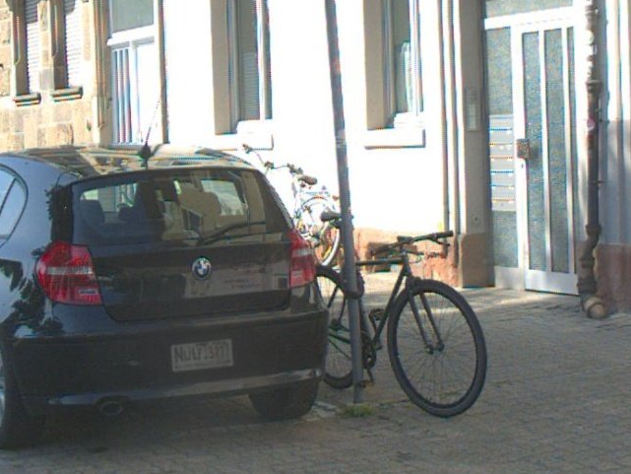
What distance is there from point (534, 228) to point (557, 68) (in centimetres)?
124

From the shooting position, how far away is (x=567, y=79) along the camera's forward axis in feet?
40.6

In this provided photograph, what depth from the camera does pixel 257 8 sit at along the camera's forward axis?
17445 mm

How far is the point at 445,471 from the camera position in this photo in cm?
714

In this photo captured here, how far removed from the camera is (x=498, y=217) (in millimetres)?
13429

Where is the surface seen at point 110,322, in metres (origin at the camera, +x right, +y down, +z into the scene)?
(-0.95, 0.38, 7.33)

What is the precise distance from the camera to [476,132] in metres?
13.4

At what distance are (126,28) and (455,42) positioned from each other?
813 cm

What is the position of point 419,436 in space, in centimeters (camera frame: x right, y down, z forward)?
(51, 93, 789)

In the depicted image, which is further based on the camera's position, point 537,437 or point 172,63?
point 172,63

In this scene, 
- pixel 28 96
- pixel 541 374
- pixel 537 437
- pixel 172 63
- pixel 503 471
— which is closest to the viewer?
pixel 503 471

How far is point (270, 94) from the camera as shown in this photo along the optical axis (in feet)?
55.1

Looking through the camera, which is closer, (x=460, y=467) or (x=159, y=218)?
(x=460, y=467)

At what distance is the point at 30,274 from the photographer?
7.23 metres

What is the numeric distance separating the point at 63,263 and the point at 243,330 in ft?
2.96

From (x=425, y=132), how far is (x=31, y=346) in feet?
22.6

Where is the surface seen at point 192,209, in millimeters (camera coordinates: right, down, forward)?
(-632, -134, 8139)

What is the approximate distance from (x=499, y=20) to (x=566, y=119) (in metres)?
1.02

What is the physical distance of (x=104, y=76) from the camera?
2052 centimetres

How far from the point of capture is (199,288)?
745 centimetres

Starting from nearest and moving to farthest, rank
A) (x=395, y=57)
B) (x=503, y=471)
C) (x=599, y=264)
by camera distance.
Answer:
(x=503, y=471) → (x=599, y=264) → (x=395, y=57)

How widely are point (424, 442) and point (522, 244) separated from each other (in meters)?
5.58

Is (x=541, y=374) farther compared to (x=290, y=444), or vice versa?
(x=541, y=374)
